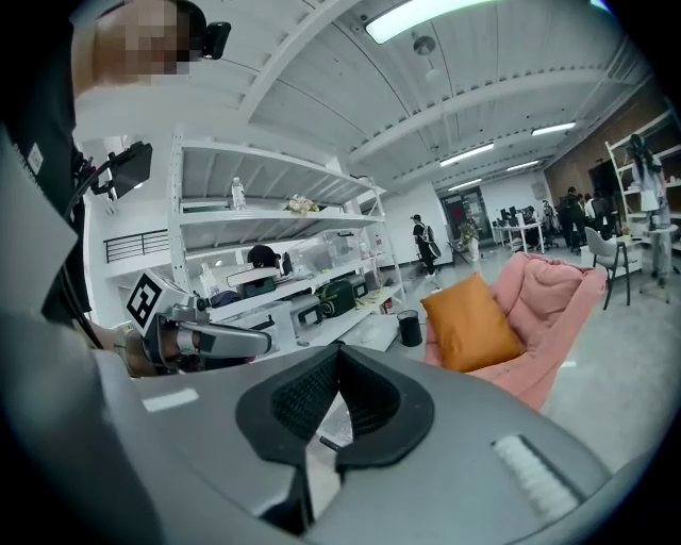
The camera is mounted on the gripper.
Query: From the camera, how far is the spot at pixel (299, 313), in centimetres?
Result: 103.5 cm, roughly.
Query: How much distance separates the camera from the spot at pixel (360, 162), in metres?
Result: Close to 2.892 m.
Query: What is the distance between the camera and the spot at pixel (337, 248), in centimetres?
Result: Estimated at 122.9 cm.
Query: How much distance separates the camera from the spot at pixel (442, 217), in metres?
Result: Approximately 4.514 m.
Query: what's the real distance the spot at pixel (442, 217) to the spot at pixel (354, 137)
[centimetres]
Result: I'd say 382.5 cm.
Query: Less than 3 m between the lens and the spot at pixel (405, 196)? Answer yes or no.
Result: no
